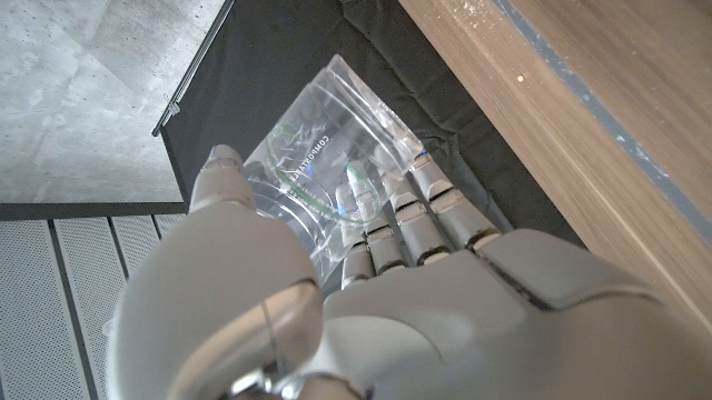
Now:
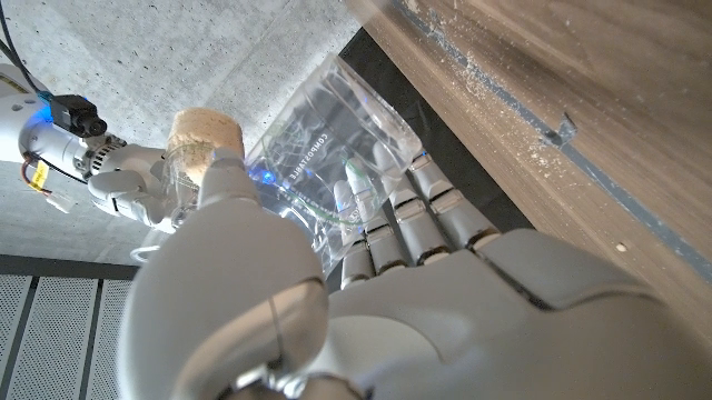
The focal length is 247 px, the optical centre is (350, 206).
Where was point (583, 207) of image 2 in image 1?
[499, 51]
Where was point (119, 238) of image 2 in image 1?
[55, 173]
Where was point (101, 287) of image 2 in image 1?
[54, 228]
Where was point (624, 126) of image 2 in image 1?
out of view
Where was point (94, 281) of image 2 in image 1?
[41, 222]
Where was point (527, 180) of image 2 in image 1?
[464, 43]
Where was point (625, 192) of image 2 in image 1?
[521, 18]
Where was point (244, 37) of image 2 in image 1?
out of view
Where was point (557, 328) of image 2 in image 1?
on the gripper
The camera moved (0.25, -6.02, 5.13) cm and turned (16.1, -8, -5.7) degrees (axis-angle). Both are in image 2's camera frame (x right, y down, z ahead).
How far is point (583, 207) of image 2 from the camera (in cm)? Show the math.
In image 1: (499, 51)
Lens distortion: small, but non-square pixels can throw off triangulation
Estimated depth ≈ 22.1 cm
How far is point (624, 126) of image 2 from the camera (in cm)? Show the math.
In image 1: out of view, so can't triangulate
Estimated depth ≈ 13.0 cm
